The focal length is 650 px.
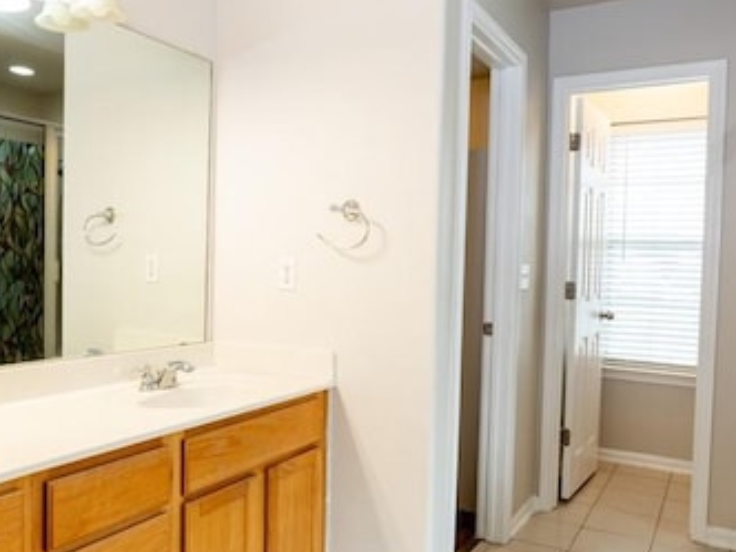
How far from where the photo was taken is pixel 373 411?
2.21 metres

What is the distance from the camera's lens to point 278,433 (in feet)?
6.60

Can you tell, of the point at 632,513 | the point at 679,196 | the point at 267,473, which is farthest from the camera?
the point at 679,196

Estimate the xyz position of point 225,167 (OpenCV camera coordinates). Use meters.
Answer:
(-0.55, -0.42, 2.47)

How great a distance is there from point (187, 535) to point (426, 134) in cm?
138

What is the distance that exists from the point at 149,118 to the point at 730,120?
245 cm

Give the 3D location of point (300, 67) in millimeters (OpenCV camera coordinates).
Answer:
(-244, -746, 2310)

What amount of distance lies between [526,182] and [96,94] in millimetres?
1814

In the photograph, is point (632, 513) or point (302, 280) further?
point (632, 513)

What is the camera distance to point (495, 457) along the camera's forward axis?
2842 mm

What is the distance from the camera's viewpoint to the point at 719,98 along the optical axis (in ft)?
9.47

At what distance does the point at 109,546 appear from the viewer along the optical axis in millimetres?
1473

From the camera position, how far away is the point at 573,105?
10.6 ft

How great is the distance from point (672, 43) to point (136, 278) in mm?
2571

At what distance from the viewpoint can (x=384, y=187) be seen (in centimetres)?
216

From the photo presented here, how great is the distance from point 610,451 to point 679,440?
0.41 m

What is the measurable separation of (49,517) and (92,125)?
1296 mm

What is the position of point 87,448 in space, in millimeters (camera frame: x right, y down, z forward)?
(-620, 382, 1416)

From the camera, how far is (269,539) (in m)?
1.99

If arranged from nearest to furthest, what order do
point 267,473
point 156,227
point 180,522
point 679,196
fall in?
point 180,522 < point 267,473 < point 156,227 < point 679,196

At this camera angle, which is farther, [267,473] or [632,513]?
[632,513]

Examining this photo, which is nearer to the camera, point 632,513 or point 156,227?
point 156,227

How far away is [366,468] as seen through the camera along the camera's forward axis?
87.7 inches
